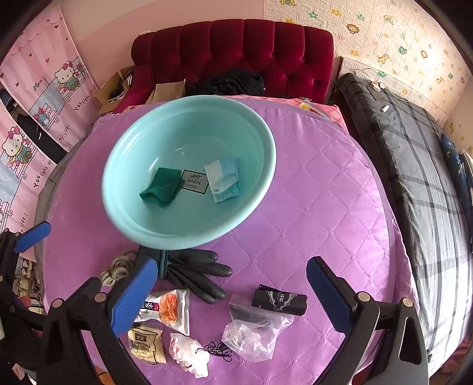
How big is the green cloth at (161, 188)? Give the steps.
Physical size ~ 7.4 cm
Edge pixels: (152, 202), (176, 169)
Size in pixels = sqrt((176 - 152)**2 + (202 - 169)**2) = 41 px
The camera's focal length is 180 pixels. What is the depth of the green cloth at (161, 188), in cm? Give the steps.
Depth = focal length * physical size / size in pixels = 180 * 7.4 / 41 = 32.5 cm
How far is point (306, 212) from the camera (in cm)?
28.8
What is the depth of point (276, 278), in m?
0.253
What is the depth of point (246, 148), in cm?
28.9
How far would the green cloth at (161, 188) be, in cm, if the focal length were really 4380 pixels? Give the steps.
Depth = focal length * physical size / size in pixels = 4380 * 7.4 / 41 = 790.5 cm
